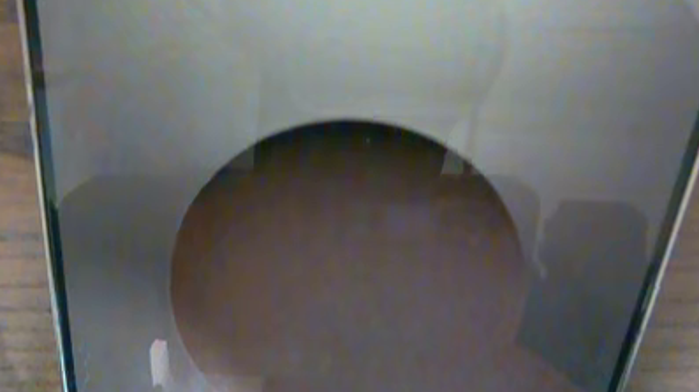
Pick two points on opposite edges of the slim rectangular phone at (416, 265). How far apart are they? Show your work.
True size: about 7.9 cm
Edge pixels: (50, 265), (662, 265)
Size in the image = 662 - 50 = 612 px
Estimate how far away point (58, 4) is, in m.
0.062
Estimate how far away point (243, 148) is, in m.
0.067
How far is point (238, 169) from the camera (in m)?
0.068
